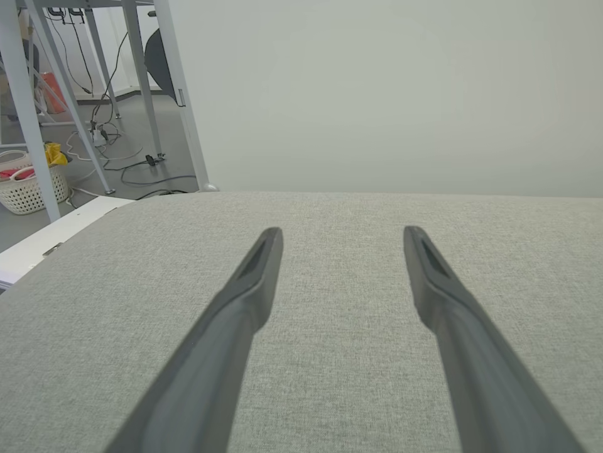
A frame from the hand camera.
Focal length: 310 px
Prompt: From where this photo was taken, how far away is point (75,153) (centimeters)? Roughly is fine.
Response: 176 cm from the camera.

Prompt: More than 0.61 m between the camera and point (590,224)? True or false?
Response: False

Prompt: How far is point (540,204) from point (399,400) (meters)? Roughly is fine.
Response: Best guess: 0.35 m.

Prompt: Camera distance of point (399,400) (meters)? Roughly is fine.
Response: Maybe 0.19 m.

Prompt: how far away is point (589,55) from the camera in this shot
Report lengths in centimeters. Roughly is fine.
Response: Looks like 44 cm.

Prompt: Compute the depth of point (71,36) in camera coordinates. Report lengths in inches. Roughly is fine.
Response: Estimated at 86 in.

